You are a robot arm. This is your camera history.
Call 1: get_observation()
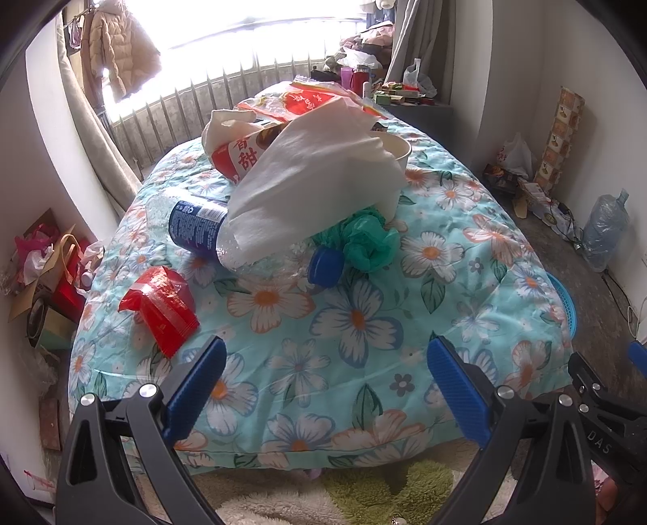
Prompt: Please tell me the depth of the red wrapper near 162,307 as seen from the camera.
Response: approximately 19.1 cm

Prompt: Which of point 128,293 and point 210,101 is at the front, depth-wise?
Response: point 128,293

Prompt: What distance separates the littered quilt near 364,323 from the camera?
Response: approximately 20.0 cm

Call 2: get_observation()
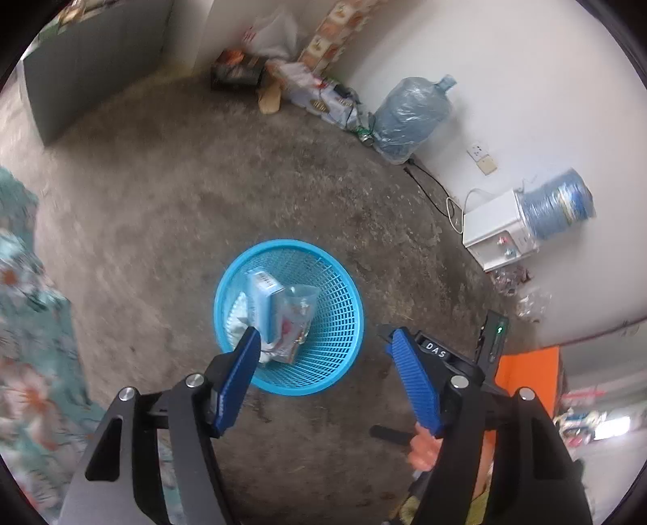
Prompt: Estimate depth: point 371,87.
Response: approximately 102.7 cm

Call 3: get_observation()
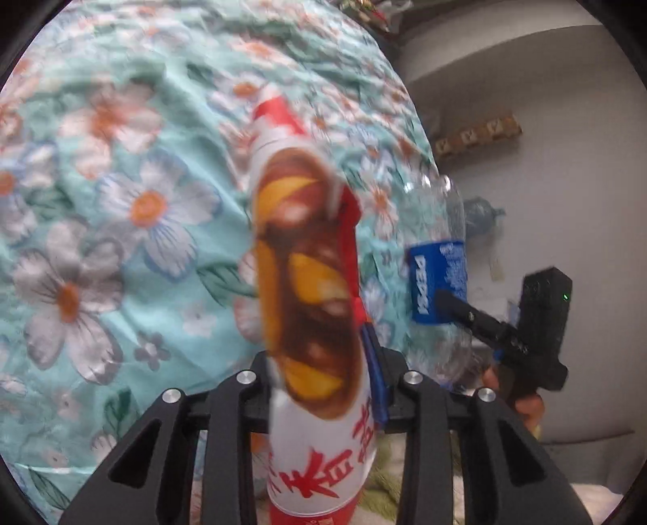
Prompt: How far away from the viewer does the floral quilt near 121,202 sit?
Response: approximately 9.0 cm

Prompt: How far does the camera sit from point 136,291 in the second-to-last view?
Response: approximately 47.4 cm

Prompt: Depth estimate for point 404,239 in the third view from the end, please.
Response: approximately 25.4 cm

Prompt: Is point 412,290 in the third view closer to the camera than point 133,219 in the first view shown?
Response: yes

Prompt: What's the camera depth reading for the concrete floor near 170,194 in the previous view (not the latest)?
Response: approximately 57.8 cm

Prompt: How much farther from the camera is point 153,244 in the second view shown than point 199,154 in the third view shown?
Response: 40.4 cm

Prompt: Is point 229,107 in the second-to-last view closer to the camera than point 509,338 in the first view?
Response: no

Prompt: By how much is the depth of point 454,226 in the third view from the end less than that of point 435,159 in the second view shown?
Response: 90.6 cm

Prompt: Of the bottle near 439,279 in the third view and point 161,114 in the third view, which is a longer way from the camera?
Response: the bottle near 439,279 in the third view

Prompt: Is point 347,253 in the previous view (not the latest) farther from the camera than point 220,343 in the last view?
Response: yes

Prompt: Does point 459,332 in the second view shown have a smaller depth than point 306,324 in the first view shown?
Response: no

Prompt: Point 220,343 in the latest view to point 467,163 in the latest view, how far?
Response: approximately 195.3 cm

